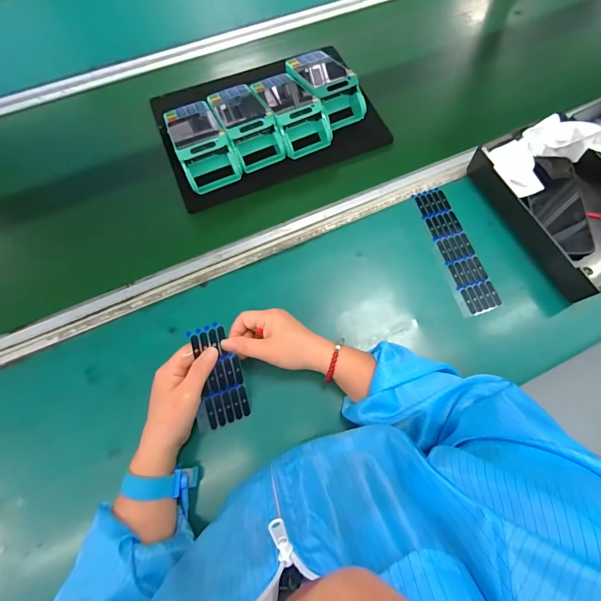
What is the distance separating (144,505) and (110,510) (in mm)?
33

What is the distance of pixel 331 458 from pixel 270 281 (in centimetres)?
26.0

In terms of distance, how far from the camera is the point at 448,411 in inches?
14.07

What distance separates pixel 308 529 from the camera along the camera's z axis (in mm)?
249

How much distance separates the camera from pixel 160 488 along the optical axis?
1.281 ft

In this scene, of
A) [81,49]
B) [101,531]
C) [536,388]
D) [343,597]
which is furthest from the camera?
[536,388]

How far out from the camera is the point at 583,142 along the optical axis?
1.536 ft

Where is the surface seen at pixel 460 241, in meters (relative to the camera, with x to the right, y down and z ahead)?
(0.236, -0.089, 0.490)

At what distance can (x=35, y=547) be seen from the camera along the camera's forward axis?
83.5 centimetres

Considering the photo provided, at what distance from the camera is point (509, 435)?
0.274 metres

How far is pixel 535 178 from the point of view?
0.477 meters

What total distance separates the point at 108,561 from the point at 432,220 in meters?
0.532

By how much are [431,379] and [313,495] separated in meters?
0.177

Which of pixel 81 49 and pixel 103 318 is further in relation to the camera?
pixel 81 49

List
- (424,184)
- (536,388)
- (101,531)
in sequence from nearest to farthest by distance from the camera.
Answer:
(101,531) → (424,184) → (536,388)

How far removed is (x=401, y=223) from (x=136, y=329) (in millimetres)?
398

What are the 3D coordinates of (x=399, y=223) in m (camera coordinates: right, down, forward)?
(0.151, -0.117, 0.508)

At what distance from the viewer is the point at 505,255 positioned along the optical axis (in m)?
0.488

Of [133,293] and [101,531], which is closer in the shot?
[101,531]

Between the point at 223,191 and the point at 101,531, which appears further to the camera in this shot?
the point at 223,191

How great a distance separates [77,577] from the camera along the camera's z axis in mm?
350

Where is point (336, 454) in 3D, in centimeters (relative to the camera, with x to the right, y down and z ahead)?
(3.4, 13.4, 32.0)

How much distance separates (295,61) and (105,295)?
1.638ft
